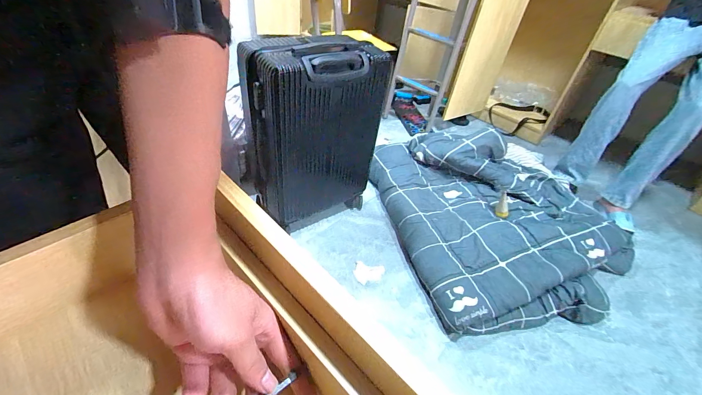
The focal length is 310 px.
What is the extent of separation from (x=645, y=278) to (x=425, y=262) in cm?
90.8

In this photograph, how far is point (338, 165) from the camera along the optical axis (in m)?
1.089

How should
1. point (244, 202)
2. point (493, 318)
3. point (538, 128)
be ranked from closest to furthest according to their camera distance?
point (244, 202)
point (493, 318)
point (538, 128)

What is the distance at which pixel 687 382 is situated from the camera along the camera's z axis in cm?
94.0

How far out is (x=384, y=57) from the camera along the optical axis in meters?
0.940

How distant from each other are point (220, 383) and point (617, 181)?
180.6 cm

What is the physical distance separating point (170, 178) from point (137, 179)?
0.074 ft

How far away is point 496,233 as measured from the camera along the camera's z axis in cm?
117.0

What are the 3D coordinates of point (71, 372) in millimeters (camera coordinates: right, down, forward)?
(-243, 153, 272)

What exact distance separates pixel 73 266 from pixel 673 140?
2032 millimetres

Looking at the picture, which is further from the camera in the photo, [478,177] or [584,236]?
[478,177]

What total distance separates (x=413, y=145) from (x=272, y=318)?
126.7cm

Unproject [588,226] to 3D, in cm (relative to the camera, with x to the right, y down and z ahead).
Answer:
(94.4, 11.7, 124.5)

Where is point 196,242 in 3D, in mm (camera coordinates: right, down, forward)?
(-108, 32, 219)

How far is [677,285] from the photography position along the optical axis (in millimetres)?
1216

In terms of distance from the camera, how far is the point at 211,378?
0.239 metres

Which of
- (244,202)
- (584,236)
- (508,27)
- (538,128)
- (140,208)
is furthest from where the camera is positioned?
(538,128)

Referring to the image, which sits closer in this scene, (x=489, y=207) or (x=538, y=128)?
(x=489, y=207)

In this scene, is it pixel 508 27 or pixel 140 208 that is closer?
pixel 140 208

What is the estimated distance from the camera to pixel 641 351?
1004 millimetres

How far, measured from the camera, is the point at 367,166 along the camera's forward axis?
120.8 cm

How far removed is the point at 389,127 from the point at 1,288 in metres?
1.830

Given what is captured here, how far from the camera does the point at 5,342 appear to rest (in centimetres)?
28.4
